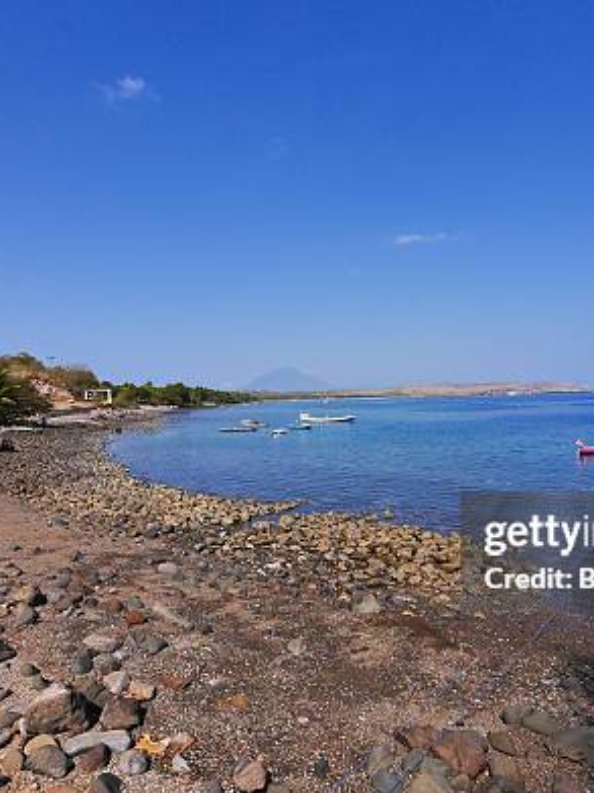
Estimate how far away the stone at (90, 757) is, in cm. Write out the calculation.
Edge pixels: (76, 768), (110, 750)
True span: about 39.5 cm
Apparent span = sqrt((110 - 76)^2 + (768 - 750)^2) = 38 px
Focal length: about 550 px
Distance from the camera = focal length * true span / apparent span = 550 * 39.5 / 38 = 571.7 cm
